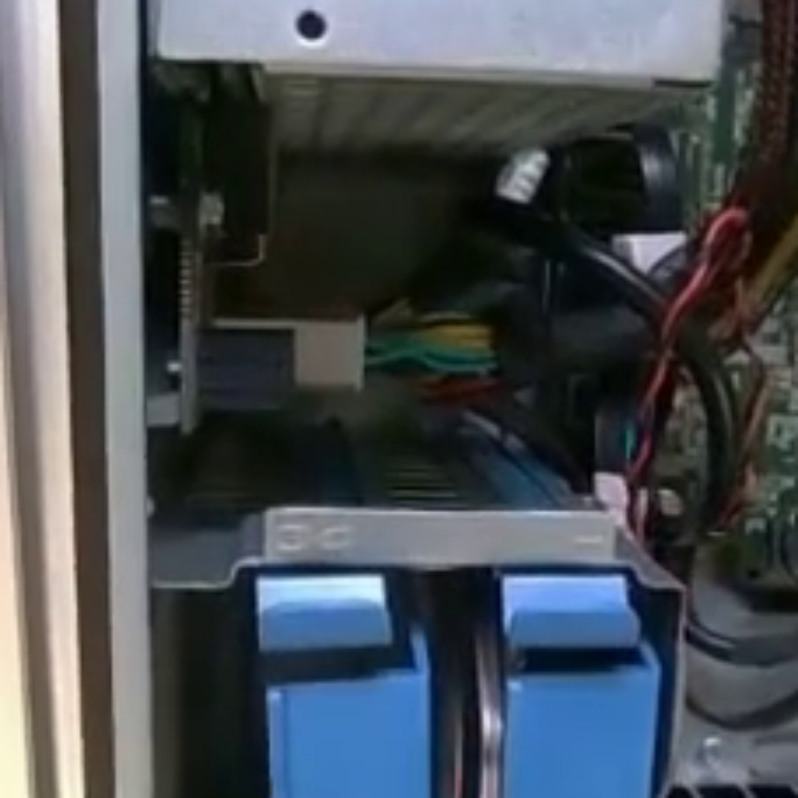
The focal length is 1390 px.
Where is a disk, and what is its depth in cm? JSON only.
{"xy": [579, 715], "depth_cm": 17.9}
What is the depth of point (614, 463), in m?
0.265
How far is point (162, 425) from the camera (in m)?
0.175
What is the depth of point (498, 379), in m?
0.255
